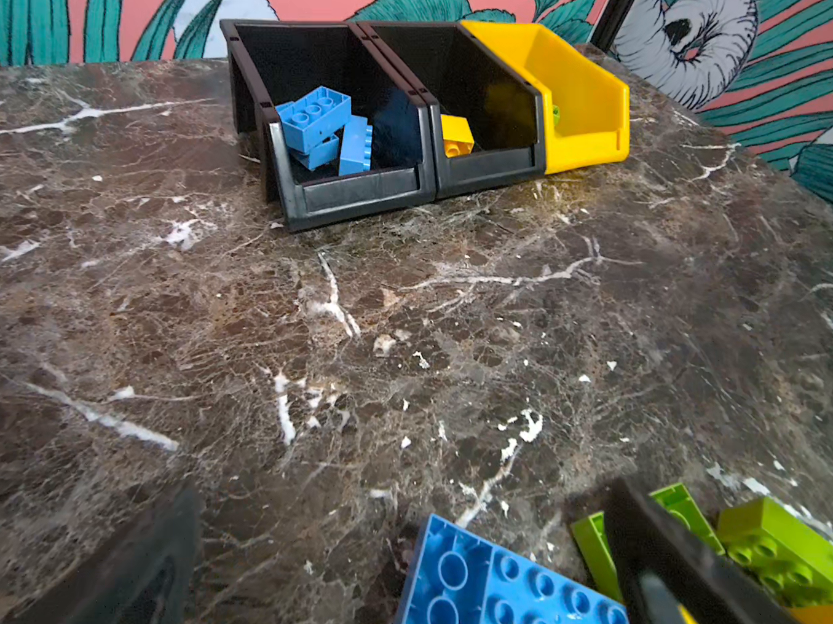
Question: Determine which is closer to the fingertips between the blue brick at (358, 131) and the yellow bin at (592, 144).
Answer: The blue brick sits closer.

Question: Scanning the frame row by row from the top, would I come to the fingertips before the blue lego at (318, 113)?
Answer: No.

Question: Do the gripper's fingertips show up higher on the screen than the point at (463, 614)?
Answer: Yes.

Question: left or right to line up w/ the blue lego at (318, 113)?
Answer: Pretty sure it's left.

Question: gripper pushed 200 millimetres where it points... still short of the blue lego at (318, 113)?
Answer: yes

